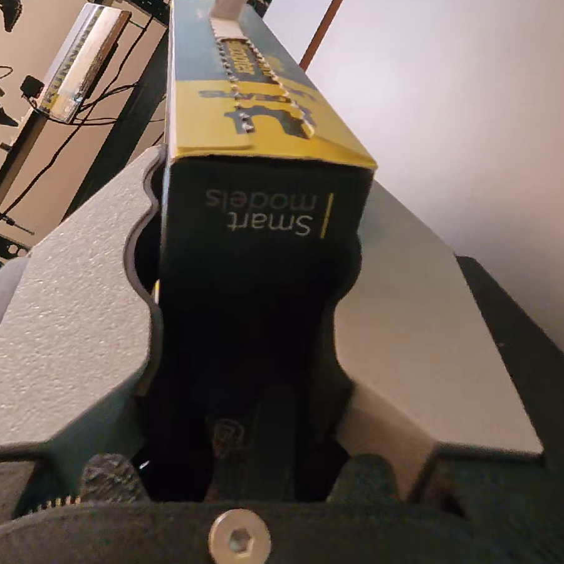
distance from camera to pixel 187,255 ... 8.6 cm.
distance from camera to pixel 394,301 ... 8.7 cm.
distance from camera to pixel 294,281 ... 9.2 cm.
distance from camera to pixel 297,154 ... 7.9 cm.
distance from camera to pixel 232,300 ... 9.3 cm.
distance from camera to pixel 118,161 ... 201.1 cm.
